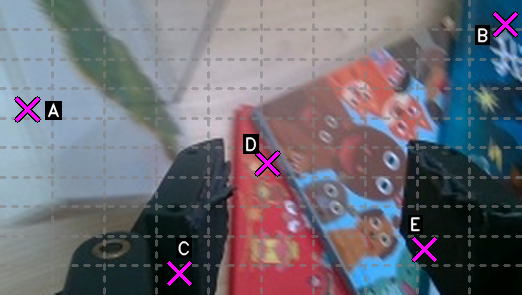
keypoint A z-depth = 98 mm
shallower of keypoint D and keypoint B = Keypoint D
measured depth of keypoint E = 91 mm
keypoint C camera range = 76 mm
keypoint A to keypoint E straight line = 92 mm
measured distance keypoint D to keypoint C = 159 mm
